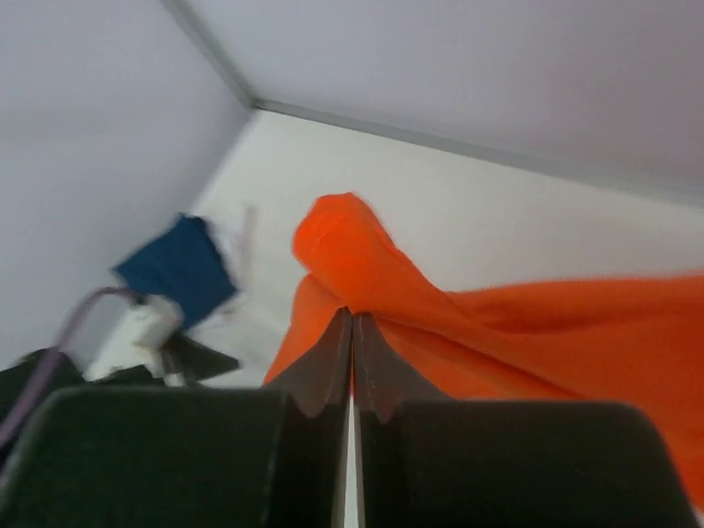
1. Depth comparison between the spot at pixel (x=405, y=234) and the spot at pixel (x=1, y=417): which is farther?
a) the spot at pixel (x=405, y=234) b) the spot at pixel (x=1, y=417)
a) the spot at pixel (x=405, y=234)
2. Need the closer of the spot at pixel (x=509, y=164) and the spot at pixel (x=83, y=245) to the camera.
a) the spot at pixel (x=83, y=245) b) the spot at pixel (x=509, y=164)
b) the spot at pixel (x=509, y=164)
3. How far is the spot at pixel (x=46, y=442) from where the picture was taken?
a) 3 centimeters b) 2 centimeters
a) 3 centimeters
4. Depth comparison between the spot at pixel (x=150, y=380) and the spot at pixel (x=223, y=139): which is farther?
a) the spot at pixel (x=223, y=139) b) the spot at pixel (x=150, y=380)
a) the spot at pixel (x=223, y=139)
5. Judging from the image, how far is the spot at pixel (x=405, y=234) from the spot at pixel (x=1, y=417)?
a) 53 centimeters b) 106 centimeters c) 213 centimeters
a) 53 centimeters
